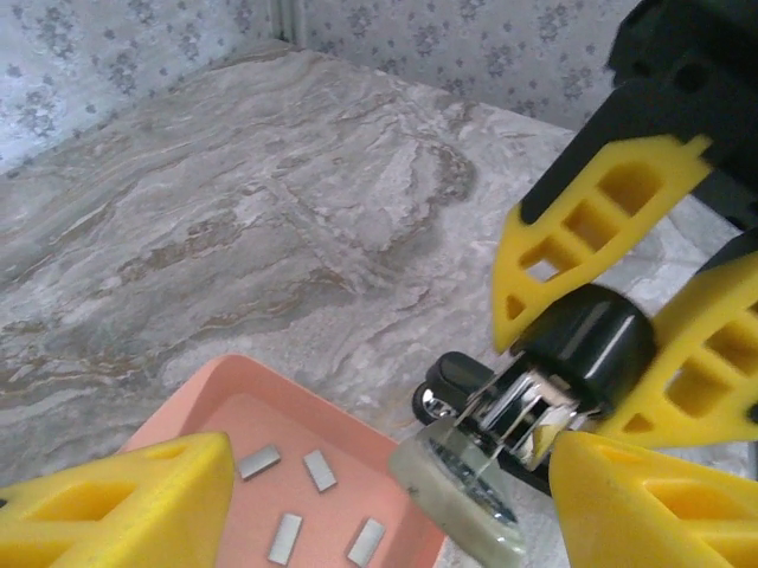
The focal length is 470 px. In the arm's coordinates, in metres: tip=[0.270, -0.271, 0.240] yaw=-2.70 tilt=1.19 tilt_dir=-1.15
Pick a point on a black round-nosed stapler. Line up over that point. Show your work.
Black round-nosed stapler: at (589, 337)
Spot straight below the gripper: (388, 478)
Offset right in the picture ≈ 0.043 m
Offset up in the picture ≈ 0.024 m
Picture right, in the arm's axes = (cos(yaw), sin(yaw)) = (cos(-2.70), sin(-2.70)) = (-0.904, -0.427)
Picture up, in the arm's axes = (-sin(yaw), cos(yaw)) = (0.427, -0.904)
Move = offset right · picture right + offset up · picture up = 0.043 · (-0.904, -0.427) + 0.024 · (0.427, -0.904) = (-0.029, -0.040) m
Target = tip + move = (0.270, -0.271) + (-0.029, -0.040) = (0.241, -0.311) m
Distance to move = √((-0.029)² + (-0.040)²) = 0.049 m
Lined up before the move (within 0.02 m)? 0.049 ≥ 0.02, so no
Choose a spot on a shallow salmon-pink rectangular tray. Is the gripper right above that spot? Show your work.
Shallow salmon-pink rectangular tray: at (219, 404)
Spot straight below the gripper: (388, 478)
Offset right in the picture ≈ -0.109 m
Offset up in the picture ≈ 0.121 m
Picture right, in the arm's axes = (cos(yaw), sin(yaw)) = (cos(-2.70), sin(-2.70)) = (-0.904, -0.427)
Picture up, in the arm's axes = (-sin(yaw), cos(yaw)) = (0.427, -0.904)
Move = offset right · picture right + offset up · picture up = -0.109 · (-0.904, -0.427) + 0.121 · (0.427, -0.904) = (0.150, -0.063) m
Target = tip + move = (0.270, -0.271) + (0.150, -0.063) = (0.420, -0.334) m
Distance to move = √(0.150² + (-0.063)²) = 0.163 m
Lined up (within 0.02 m)? 0.163 ≥ 0.02, so no
